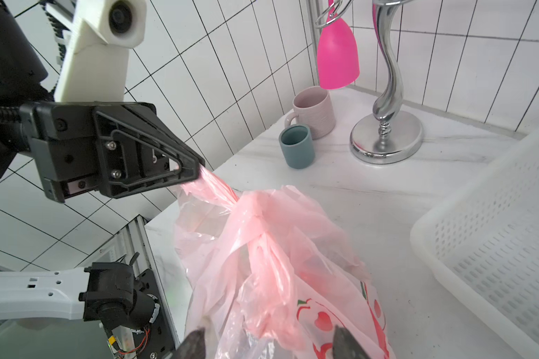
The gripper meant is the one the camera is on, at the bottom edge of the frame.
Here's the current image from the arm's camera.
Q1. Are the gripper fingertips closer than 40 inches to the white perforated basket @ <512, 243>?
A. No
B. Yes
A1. B

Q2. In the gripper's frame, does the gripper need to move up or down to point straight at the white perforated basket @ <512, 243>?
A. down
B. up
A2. A

